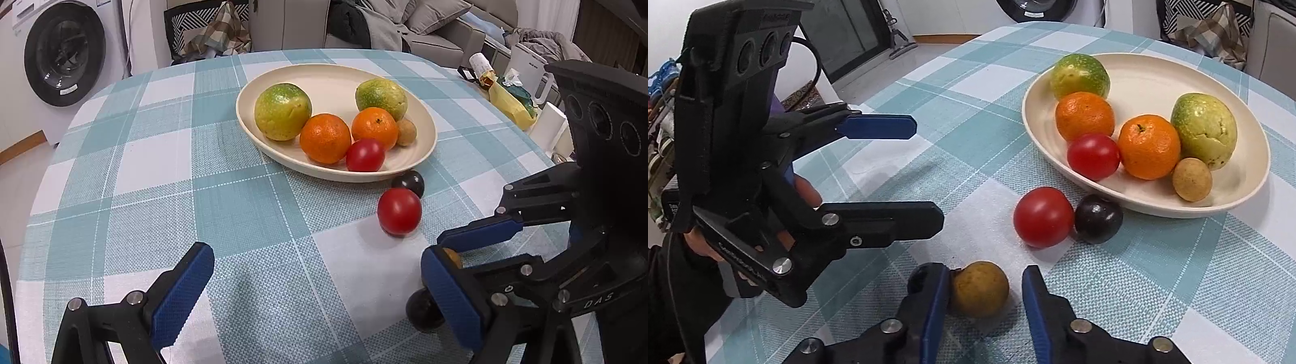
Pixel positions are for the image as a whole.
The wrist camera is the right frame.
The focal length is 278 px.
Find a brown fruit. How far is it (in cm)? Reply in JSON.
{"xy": [980, 288], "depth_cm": 11.6}
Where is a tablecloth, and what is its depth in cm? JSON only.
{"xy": [1174, 300], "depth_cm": 10.9}
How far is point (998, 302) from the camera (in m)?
0.119
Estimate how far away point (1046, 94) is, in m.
0.217
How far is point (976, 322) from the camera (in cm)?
13.2
